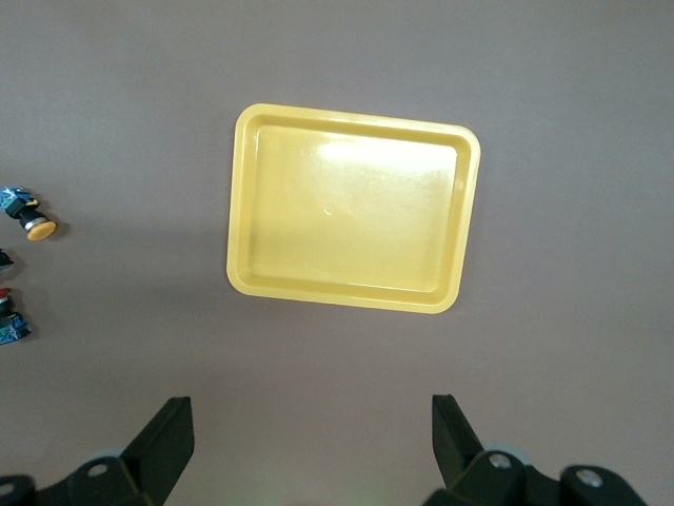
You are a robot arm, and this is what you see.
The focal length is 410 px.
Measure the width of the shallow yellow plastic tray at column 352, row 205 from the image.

33.1 cm

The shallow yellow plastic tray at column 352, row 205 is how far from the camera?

58.7 cm

